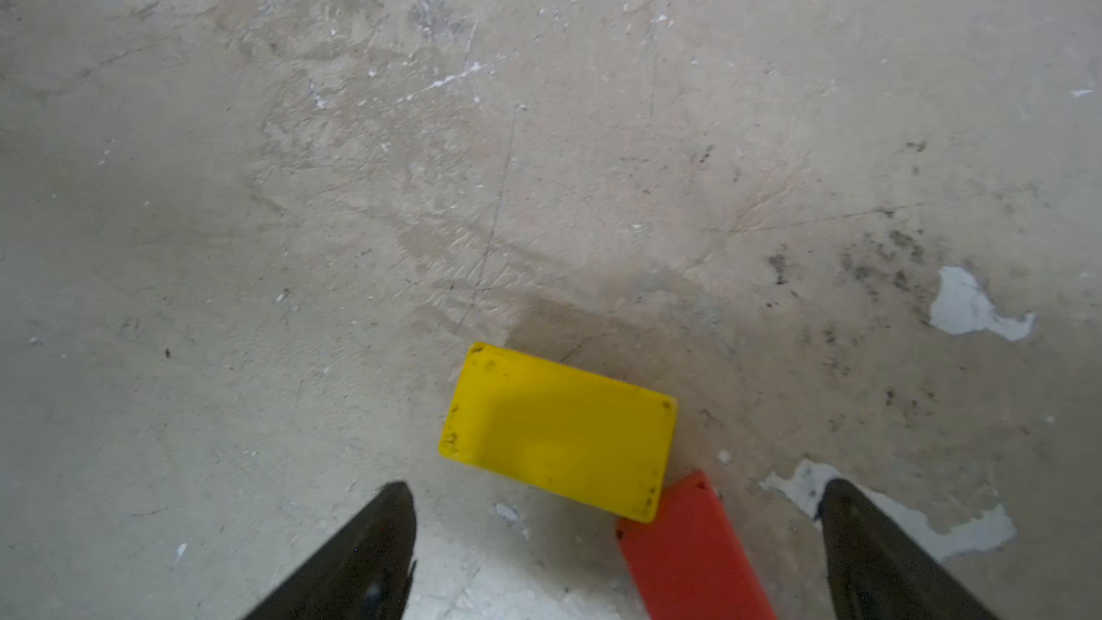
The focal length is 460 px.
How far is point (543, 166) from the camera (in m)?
0.170
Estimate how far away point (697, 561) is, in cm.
12.2
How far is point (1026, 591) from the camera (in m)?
0.127
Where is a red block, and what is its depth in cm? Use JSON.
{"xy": [698, 570], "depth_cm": 12.1}
